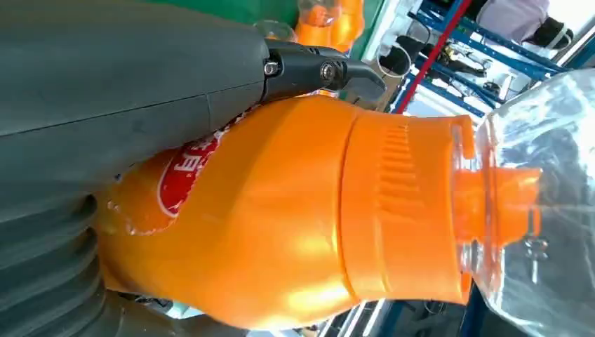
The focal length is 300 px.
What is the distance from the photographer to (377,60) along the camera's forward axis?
931 millimetres

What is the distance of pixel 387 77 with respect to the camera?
93.9 centimetres
